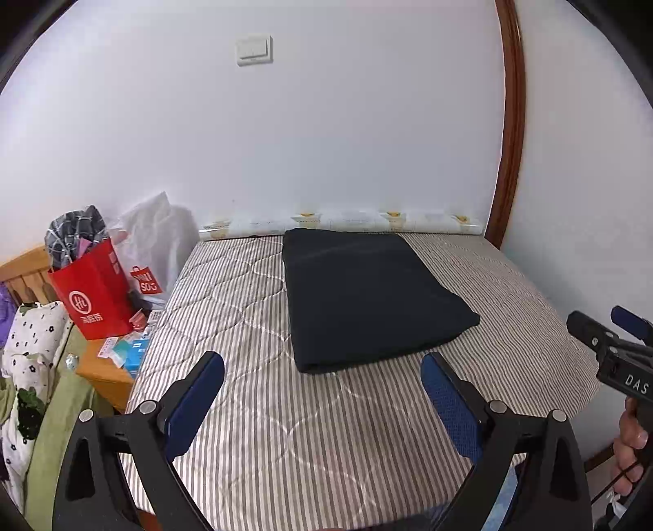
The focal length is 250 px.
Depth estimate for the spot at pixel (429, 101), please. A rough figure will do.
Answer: 52 centimeters
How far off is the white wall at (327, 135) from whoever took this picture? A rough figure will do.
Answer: 57 centimeters
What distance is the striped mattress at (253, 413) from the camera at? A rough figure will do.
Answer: 28 centimeters
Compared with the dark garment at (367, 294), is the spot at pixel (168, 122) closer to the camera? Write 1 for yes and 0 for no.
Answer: 0
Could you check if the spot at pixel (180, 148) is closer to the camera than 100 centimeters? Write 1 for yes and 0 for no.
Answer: 1
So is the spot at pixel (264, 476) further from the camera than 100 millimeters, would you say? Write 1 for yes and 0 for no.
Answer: 1
